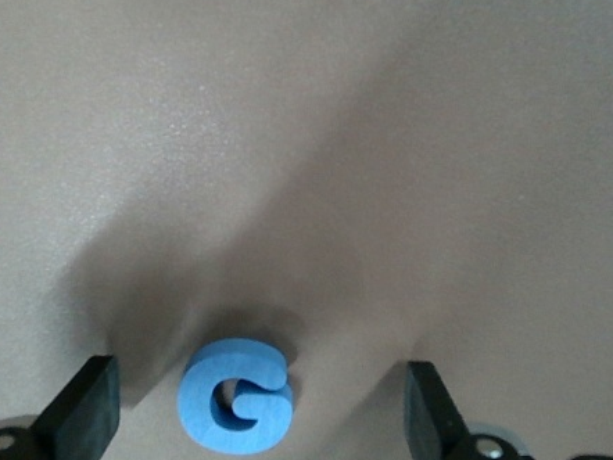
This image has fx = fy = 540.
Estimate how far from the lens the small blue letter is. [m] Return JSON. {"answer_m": 0.147}
